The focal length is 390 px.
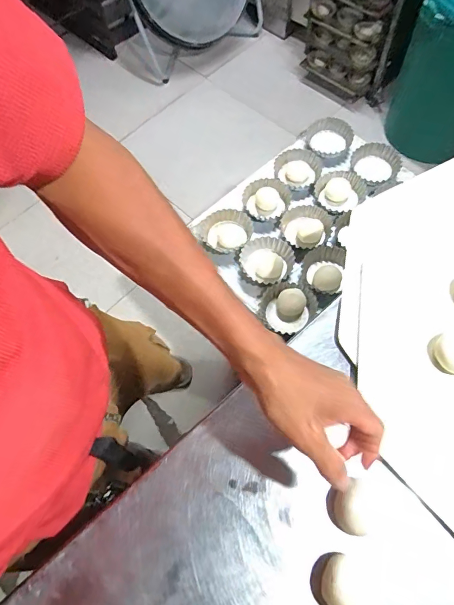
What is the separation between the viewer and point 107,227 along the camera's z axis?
289mm

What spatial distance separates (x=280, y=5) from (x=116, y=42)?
2.572ft

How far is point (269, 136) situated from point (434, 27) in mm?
692

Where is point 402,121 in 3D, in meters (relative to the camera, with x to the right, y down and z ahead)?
(0.760, -0.780, 1.695)

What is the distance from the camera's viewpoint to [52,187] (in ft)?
0.935

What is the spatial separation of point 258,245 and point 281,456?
444 millimetres

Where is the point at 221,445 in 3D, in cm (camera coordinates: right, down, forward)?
(-0.6, 14.6, 39.5)

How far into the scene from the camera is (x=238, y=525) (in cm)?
36.7

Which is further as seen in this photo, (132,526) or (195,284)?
(132,526)

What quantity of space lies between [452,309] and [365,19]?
1539mm

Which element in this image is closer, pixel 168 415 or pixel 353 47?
pixel 168 415

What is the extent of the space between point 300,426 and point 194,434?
150 millimetres

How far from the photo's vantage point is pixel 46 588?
354mm

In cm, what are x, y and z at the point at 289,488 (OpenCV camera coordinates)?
(6.1, 18.1, 37.5)

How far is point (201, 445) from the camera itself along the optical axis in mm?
396

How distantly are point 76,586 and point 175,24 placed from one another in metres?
1.968

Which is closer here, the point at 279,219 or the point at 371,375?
the point at 371,375

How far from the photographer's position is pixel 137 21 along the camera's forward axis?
1741mm

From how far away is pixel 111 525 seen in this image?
371mm

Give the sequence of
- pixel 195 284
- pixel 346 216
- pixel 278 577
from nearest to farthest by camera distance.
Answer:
pixel 195 284
pixel 278 577
pixel 346 216

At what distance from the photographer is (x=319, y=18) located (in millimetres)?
1626

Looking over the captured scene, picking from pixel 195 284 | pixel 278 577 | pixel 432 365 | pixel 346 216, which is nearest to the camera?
pixel 195 284

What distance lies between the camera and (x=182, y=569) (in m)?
0.353
